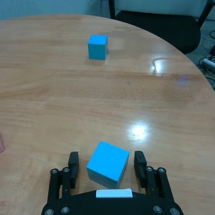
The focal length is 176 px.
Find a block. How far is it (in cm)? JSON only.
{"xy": [107, 163], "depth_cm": 14.9}
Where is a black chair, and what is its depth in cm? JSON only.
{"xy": [165, 22], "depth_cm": 106.9}
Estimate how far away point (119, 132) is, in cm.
20.9
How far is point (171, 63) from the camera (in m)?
0.290
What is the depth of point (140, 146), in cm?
19.6
